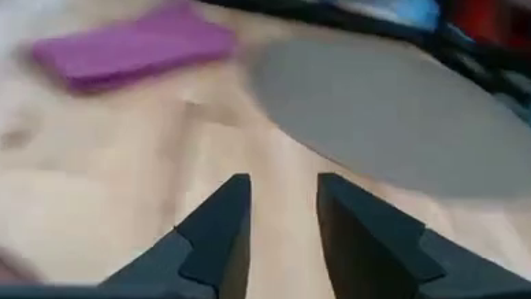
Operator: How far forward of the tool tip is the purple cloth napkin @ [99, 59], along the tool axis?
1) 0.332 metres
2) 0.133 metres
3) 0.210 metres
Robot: 1
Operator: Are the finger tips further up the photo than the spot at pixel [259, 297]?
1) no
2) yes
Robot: 2
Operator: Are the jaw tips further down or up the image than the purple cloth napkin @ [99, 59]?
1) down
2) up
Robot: 1
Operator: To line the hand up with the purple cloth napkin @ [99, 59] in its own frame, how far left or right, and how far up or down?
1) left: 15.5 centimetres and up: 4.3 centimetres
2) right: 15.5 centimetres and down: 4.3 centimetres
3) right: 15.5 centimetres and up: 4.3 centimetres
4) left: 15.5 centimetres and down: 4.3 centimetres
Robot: 4
